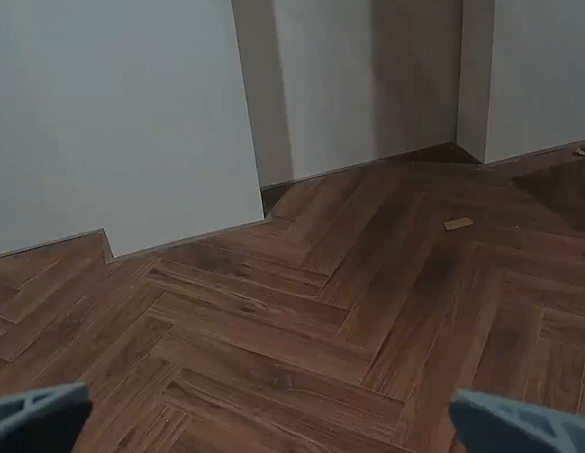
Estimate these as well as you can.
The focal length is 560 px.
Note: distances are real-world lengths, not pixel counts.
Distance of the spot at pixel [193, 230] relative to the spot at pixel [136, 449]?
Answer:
0.77 meters
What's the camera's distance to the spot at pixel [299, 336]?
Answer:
1.31 meters
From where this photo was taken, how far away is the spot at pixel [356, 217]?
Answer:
1.71 meters
